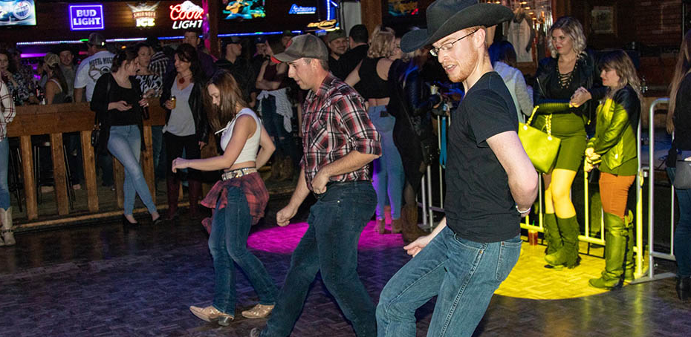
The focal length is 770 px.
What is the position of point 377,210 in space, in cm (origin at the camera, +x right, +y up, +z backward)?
(33, -43, -793)

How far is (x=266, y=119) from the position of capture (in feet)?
36.1

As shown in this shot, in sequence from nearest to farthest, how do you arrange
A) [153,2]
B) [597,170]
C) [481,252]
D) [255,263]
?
[481,252] < [255,263] < [597,170] < [153,2]

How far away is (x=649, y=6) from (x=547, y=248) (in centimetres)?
1194

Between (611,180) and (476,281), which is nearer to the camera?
(476,281)

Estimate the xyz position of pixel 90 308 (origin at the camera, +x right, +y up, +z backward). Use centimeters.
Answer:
(-195, -107, -588)

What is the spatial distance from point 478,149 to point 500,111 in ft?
0.61

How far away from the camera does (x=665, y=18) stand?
1652 centimetres

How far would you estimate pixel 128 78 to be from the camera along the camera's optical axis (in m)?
8.67

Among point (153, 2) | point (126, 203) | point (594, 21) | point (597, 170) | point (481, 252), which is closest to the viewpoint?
point (481, 252)

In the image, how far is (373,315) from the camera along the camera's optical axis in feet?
13.9

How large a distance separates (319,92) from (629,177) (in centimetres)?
272

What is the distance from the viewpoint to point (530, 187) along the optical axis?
2.69 m

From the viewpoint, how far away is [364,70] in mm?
7439

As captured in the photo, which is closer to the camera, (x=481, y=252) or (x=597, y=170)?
(x=481, y=252)

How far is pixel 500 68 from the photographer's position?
625cm

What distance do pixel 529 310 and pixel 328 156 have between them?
6.83 feet

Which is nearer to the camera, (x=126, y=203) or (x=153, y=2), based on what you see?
(x=126, y=203)

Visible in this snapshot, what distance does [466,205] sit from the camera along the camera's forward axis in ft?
9.59

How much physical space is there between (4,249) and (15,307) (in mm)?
2416

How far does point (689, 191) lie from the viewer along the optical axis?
5124 mm

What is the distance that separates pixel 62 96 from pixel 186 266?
5.73m

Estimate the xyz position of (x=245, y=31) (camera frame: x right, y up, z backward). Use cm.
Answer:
(-291, 399, -2233)
